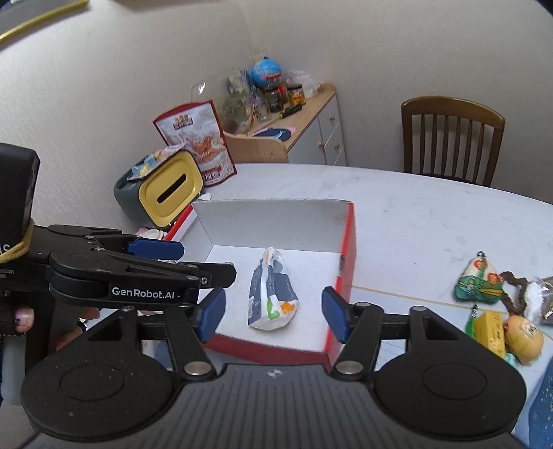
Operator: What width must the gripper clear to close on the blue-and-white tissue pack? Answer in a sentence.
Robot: The true width of the blue-and-white tissue pack is 6.7 cm.
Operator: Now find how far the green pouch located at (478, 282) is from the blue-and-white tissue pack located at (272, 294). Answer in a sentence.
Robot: Going straight from the blue-and-white tissue pack to the green pouch covers 28.2 cm.
